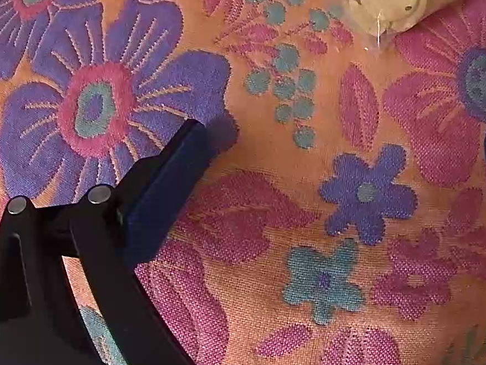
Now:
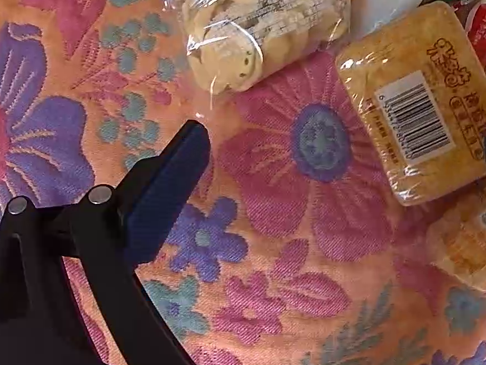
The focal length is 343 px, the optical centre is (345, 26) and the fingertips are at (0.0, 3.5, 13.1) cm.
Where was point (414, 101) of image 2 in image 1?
out of view
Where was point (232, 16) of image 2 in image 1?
out of view
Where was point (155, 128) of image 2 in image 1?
[311, 76]
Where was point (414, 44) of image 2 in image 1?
out of view
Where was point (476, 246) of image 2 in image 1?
out of view
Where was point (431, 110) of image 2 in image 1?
out of view
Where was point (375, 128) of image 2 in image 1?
out of view
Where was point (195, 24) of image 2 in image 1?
out of view
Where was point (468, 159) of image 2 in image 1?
out of view
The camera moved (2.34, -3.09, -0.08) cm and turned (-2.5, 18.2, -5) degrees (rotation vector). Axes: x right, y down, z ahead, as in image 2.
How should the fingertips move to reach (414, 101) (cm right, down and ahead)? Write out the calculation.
Same point in image 1: out of view, so can't triangulate
Depth by eye ~ 13.2 cm
Right of the camera = (x - centre x) * depth / focal length = (414 - 345) * 13.2 / 343 = 2.7 cm
Down from the camera = (y - centre y) * depth / focal length = (101 - 26) * 13.2 / 343 = 2.9 cm
From the fingertips = (right, down, depth) - fingertips = (2.7, 2.9, 13.2) - (0.0, 3.5, 13.1) = (2.7, -0.6, 0.1) cm
Between the fingers? maybe
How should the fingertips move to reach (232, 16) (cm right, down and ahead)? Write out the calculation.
Same point in image 1: out of view, so can't triangulate
Depth by eye ~ 13.1 cm
Right of the camera ~ -4.5 cm
Down from the camera ~ -0.4 cm
From the fingertips = (right, down, depth) - fingertips = (-4.5, -0.4, 13.1) - (0.0, 3.5, 13.1) = (-4.5, -3.9, 0.0) cm
Between the fingers? no
